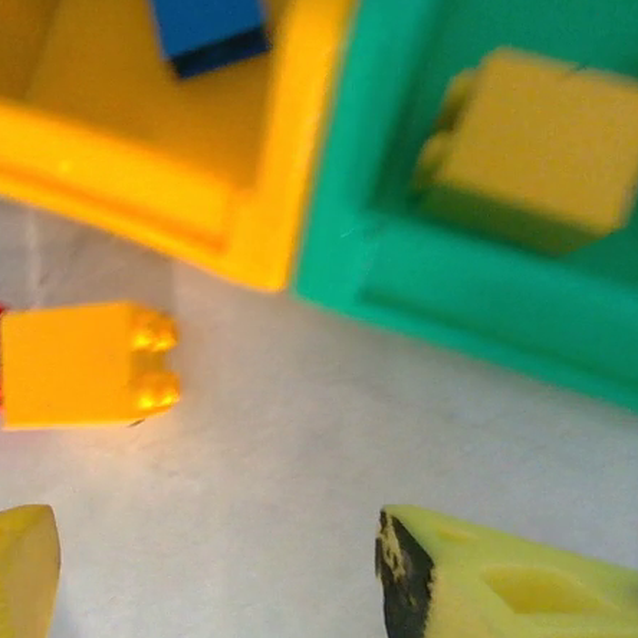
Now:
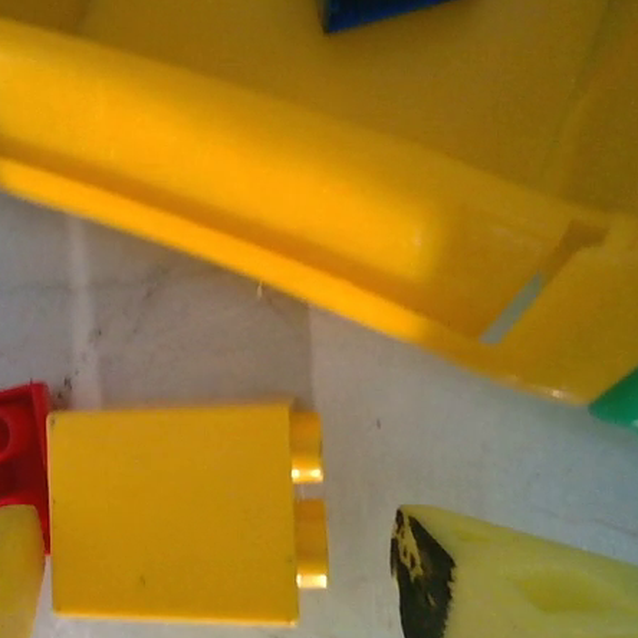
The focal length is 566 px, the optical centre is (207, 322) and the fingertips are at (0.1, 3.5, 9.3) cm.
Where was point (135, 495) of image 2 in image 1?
[44, 357]
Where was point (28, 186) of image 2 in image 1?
out of view
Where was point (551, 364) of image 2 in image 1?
[252, 272]
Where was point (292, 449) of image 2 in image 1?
[132, 326]
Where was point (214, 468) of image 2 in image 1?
[87, 339]
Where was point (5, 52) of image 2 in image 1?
out of view
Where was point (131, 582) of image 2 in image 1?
[42, 406]
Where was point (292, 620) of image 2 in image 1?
[127, 419]
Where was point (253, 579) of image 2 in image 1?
[106, 399]
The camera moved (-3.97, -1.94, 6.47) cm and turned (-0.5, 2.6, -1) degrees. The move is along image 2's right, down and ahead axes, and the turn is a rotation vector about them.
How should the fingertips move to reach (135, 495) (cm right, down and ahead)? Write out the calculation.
In image 1: (44, 357)
Lens distortion: small
Corrected for the turn = (44, 357) rotated by (0.5, -2.6, 1) degrees = (15, 349)
Shift in y = 349 - 495 = -146 px
Pixels from centre = 349 - 322 = 27 px
Depth = (focal length * move down - pixels from centre * move ahead) / shift = (566 * (-1.94) - 27 * 6.47) / (-146) = (-1098.04 - 174.69) / (-146) = -1272.73 / (-146) = 8.7 cm
Right of the camera = (x - centre x) * depth / focal length = (135 - 207) * 8.7 / 566 = -1.1 cm
Down from the camera = (y - centre y) * depth / focal length = (495 - 322) * 8.7 / 566 = 2.7 cm
Offset = (right, down, depth) - fingertips = (-1.1, 2.7, 8.7) - (0.1, 3.5, 9.3) = (-1.2, -0.8, -0.6) cm
Is that point where the fingertips would close? yes
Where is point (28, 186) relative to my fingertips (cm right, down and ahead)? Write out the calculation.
In image 1: out of view, so can't triangulate
Depth ≈ 9.2 cm
Right of the camera = (x - centre x) * depth / focal length = (28 - 207) * 9.2 / 566 = -2.9 cm
Down from the camera = (y - centre y) * depth / focal length = (186 - 322) * 9.2 / 566 = -2.2 cm
Offset = (right, down, depth) - fingertips = (-2.9, -2.2, 9.2) - (0.1, 3.5, 9.3) = (-3.0, -5.7, -0.1) cm
Is that point where the fingertips would close? no
